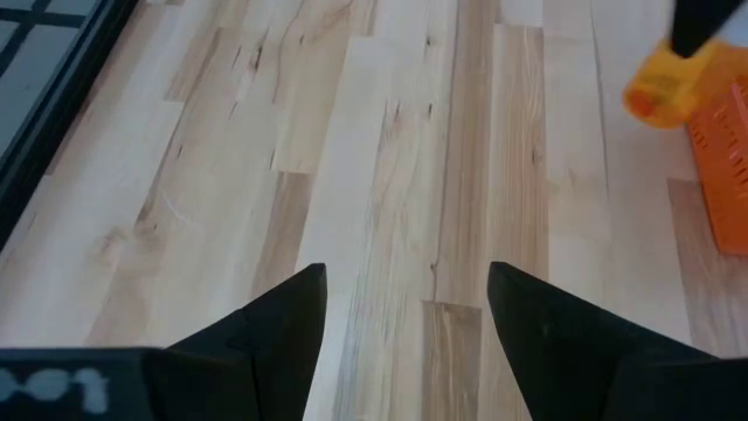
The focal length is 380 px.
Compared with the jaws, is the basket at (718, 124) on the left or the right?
right
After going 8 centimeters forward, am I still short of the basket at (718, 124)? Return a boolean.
true
